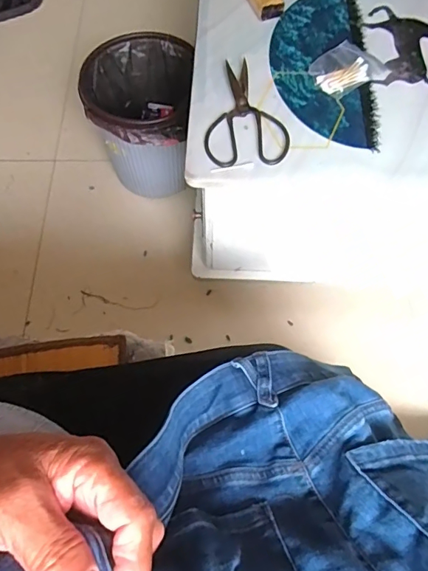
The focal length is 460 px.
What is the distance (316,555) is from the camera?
1.056 feet

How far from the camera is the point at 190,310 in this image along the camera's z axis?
0.972m

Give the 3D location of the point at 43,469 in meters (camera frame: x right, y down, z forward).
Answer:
(-0.089, 0.096, 0.240)

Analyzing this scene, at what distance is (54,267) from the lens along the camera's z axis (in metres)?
1.003

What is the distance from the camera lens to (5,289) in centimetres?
98.1

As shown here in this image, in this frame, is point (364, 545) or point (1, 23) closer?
point (364, 545)

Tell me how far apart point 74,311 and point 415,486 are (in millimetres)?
749

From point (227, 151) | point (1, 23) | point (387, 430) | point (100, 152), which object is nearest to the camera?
point (387, 430)

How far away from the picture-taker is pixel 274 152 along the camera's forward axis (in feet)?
2.087

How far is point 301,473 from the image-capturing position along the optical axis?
15.21 inches

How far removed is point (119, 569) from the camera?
229 millimetres

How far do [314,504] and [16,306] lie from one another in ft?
2.565

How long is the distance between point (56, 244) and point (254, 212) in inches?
20.63

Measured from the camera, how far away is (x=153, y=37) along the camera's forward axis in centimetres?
90.5

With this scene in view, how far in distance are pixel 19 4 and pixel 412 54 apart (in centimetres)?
116.4

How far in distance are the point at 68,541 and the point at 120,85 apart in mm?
967

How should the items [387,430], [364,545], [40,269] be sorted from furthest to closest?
1. [40,269]
2. [387,430]
3. [364,545]

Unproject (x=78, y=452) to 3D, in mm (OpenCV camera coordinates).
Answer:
(-74, 91, 251)

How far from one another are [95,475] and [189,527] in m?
0.121

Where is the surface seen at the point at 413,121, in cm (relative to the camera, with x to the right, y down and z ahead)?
(29.1, -24.0, 66.9)

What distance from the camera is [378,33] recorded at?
2.479ft

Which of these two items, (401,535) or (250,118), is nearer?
(401,535)

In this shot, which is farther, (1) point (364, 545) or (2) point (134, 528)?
(1) point (364, 545)
